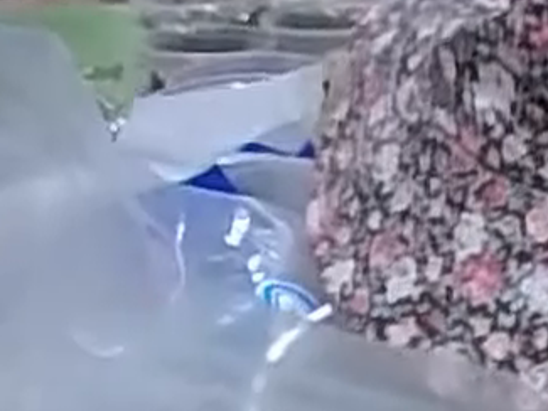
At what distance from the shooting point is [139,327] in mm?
396

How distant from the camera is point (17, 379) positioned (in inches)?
14.56

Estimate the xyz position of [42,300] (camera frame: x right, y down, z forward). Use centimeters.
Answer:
(-6.9, 2.8, 39.7)

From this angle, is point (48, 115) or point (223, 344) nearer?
point (223, 344)

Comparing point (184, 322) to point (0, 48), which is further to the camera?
point (0, 48)

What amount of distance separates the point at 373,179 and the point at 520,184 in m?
0.074

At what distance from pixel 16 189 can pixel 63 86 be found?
0.136 feet

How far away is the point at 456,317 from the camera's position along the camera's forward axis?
365 mm

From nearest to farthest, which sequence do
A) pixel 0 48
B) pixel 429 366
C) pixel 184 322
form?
1. pixel 429 366
2. pixel 184 322
3. pixel 0 48

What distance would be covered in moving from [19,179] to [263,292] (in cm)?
10.1

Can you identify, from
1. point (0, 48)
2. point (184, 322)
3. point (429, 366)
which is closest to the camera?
point (429, 366)

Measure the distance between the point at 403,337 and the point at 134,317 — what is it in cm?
8.3

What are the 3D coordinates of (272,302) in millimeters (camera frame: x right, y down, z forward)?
(0, 31, 414)

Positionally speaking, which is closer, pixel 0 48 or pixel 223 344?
pixel 223 344

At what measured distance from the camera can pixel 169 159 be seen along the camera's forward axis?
0.530 metres

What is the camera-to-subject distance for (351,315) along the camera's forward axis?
1.287ft

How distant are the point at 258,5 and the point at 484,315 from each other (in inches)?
30.71

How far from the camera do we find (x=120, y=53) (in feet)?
3.731

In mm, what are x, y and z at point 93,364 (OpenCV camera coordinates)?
(-51, 45, 380)

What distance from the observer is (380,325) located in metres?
0.385

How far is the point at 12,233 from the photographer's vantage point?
42.3cm

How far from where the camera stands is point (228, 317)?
0.401 metres
